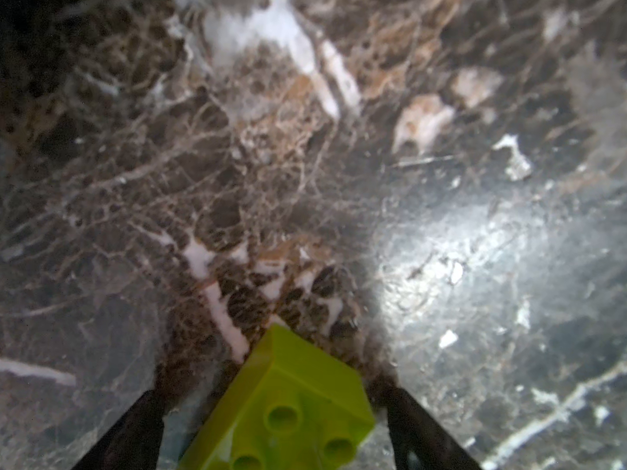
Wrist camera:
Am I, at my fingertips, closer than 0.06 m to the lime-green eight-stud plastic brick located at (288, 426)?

yes

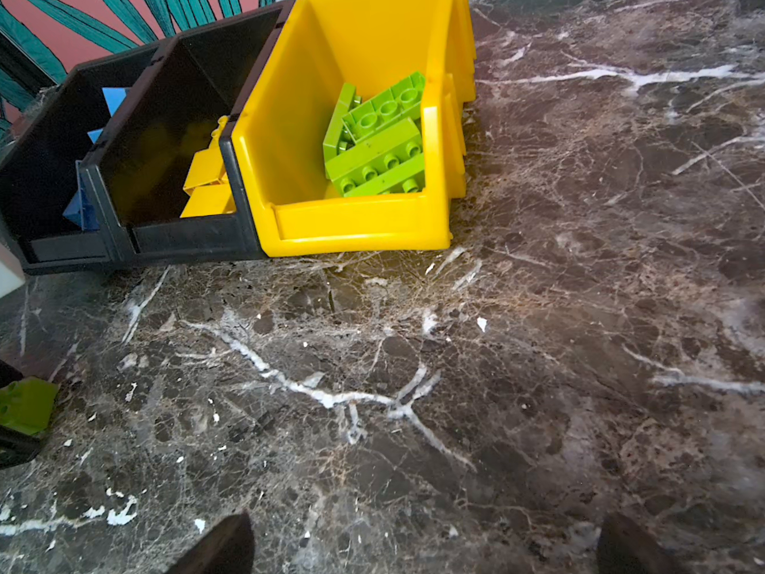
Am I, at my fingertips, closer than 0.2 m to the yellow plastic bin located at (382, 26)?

no

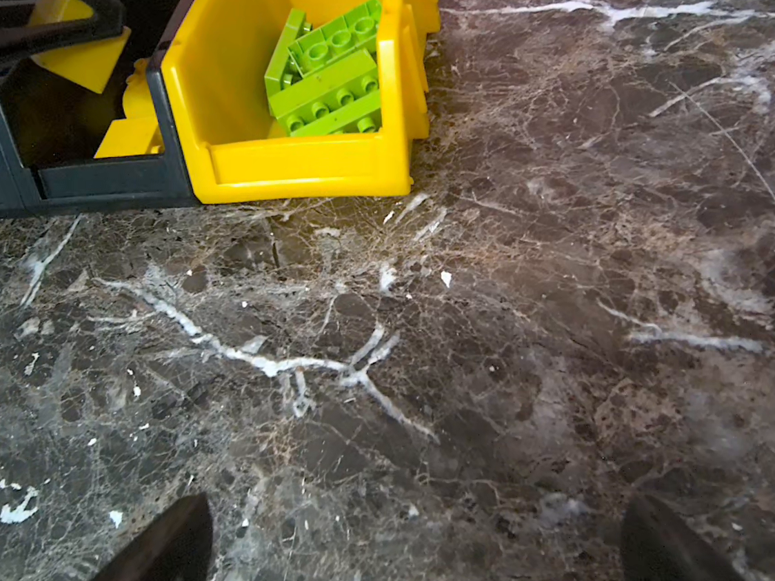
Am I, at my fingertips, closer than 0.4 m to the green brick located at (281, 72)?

yes

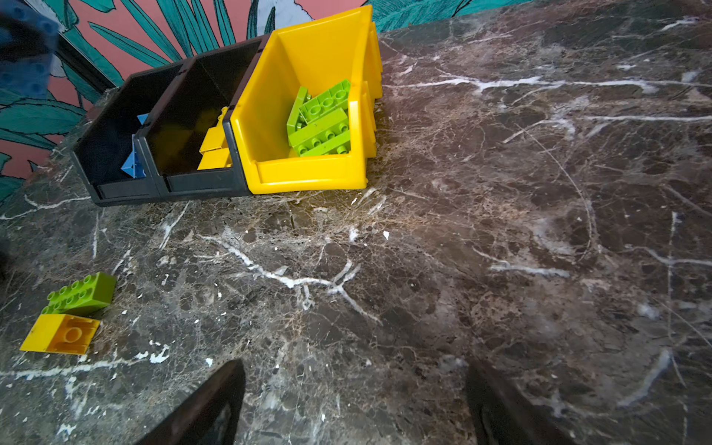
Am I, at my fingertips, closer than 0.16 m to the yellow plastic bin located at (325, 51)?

no

